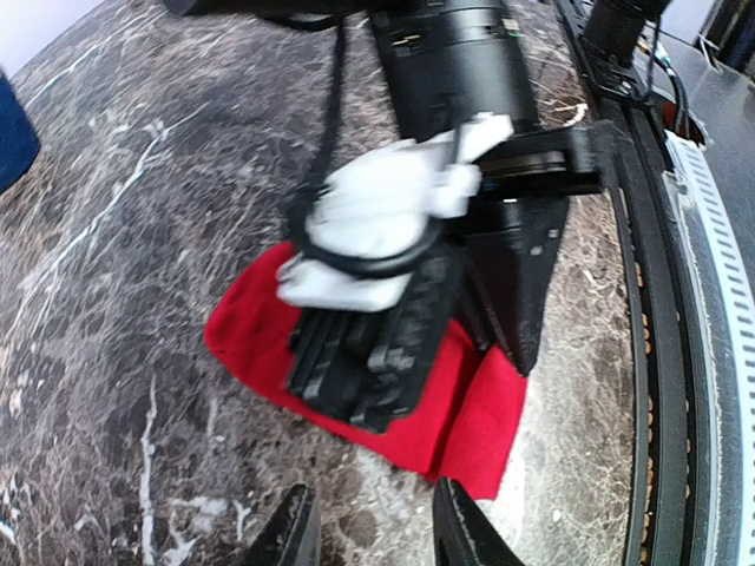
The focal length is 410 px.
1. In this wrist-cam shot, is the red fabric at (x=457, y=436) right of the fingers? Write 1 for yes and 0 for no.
1
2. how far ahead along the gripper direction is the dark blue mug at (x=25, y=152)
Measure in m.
0.209 m forward.
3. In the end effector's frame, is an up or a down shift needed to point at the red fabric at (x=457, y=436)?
You'd move down.
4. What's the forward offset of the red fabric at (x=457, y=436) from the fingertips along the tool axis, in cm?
Around 5.4 cm to go.
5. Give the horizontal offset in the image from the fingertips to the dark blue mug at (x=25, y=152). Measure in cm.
29.4 cm to the left, more or less.
